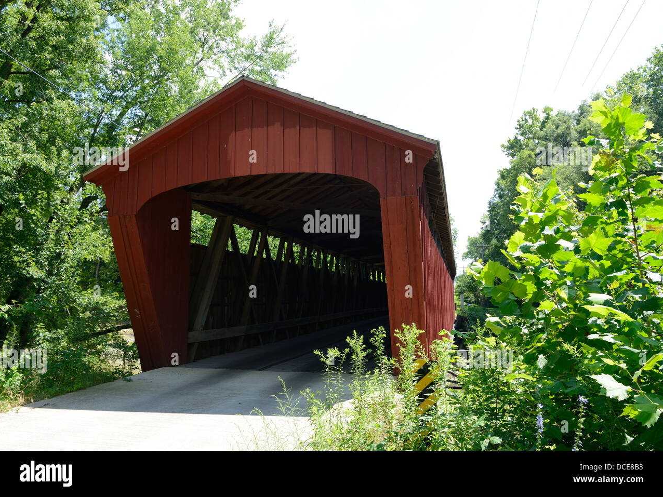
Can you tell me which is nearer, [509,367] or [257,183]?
[509,367]

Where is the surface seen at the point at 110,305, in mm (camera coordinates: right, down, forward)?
(-3707, 960, 7125)

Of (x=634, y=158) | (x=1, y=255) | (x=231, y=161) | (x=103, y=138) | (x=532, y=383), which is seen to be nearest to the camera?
(x=634, y=158)

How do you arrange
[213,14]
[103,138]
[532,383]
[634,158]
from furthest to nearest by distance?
[213,14] > [103,138] > [532,383] > [634,158]

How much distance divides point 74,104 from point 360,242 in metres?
10.6

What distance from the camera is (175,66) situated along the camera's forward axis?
15.8 metres

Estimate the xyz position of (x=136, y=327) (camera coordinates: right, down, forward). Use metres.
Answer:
(-3.42, 1.40, 7.44)

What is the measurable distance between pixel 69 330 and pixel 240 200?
3.93 metres

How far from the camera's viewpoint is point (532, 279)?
207 cm

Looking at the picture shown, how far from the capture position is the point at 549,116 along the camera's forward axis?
37127 millimetres

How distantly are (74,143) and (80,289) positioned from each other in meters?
7.26

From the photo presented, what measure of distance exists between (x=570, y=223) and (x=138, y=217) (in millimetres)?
6729

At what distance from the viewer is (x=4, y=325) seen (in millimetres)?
11804

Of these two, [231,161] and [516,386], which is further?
[231,161]

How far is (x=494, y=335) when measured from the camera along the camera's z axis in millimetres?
4692

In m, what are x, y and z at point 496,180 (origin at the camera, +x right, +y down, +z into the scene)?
(15.29, -6.27, 39.31)

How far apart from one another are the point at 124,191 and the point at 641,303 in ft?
24.5

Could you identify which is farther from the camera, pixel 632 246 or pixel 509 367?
pixel 509 367

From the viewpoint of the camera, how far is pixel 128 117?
15420mm

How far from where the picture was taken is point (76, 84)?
42.4ft

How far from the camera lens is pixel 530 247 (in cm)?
217

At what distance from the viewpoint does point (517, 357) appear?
294 centimetres
